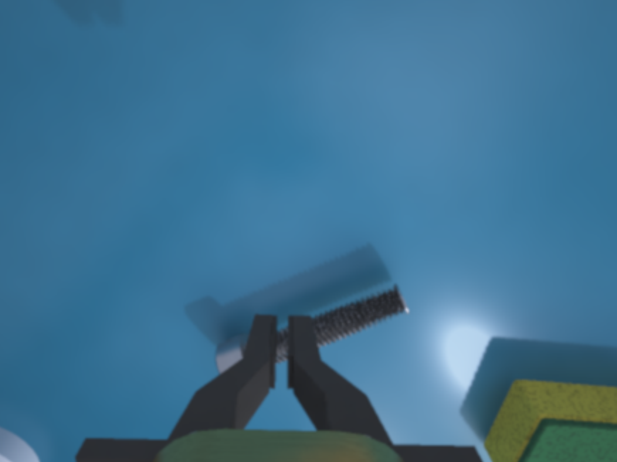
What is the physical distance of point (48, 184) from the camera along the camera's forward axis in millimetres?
213

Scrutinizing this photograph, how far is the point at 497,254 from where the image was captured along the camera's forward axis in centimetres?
24.8

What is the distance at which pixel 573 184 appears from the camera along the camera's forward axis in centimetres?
23.3

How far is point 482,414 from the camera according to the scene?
303mm

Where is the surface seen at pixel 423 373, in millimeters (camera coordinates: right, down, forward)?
(79, 99, 283)

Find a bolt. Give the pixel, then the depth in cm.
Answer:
[324, 326], 23.5 cm

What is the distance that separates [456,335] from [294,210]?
0.139m

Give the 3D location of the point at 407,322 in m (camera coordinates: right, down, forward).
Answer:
(0.064, 0.060, 0.265)

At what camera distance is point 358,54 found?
19.9 centimetres

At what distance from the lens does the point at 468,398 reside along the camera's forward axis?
29.6cm

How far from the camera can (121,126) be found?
8.02 inches

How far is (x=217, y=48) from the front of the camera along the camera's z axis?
19.3cm

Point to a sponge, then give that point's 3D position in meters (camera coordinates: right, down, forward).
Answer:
(589,441), at (0.176, 0.133, 0.262)
